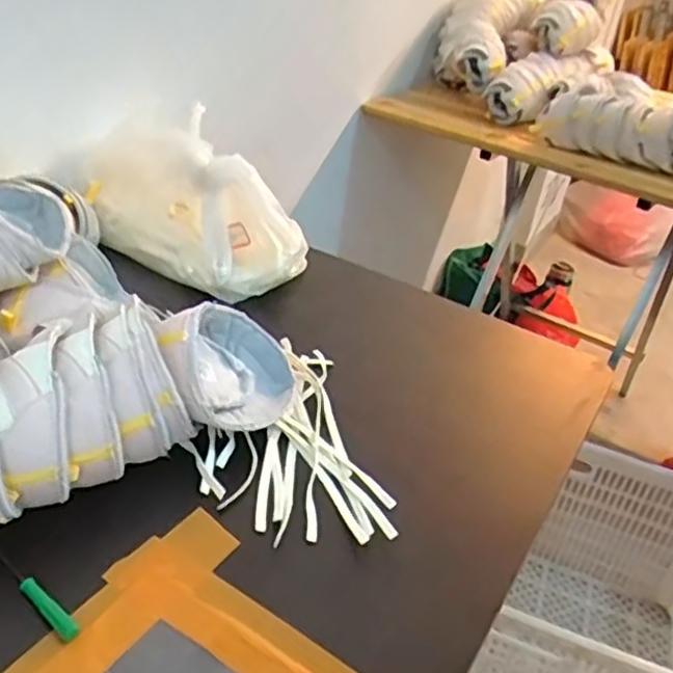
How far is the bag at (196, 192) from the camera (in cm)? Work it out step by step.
Opposite edges: (121, 127), (251, 297)
Physical span: about 23.1 cm
Apparent span = sqrt((251 - 121)^2 + (297 - 127)^2) = 214 px
Focal length: about 690 px
Depth = focal length * physical span / apparent span = 690 * 23.1 / 214 = 74.5 cm
